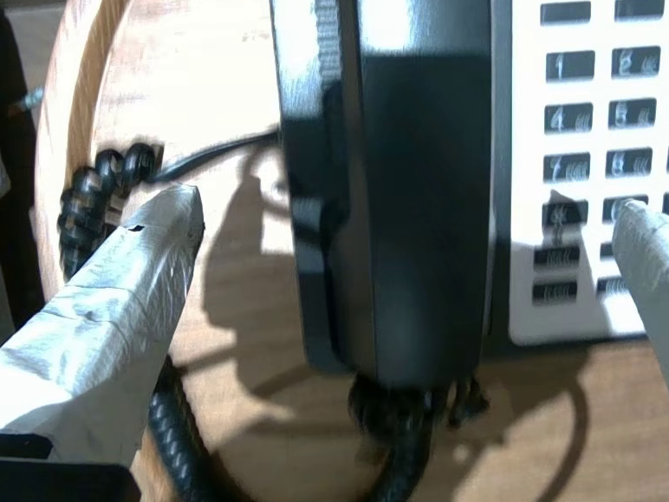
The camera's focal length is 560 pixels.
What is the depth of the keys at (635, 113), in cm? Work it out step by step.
Physical size: about 1.4 cm
Edge pixels: (609, 115), (655, 112)
Size in the image = sqrt((655 - 609)^2 + (115 - 112)^2) = 46 px
Distance = focal length * physical size / size in the image = 560 * 1.4 / 46 = 17.0 cm
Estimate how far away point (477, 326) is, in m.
0.15
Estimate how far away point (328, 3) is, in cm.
15.4
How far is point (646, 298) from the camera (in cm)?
10.9
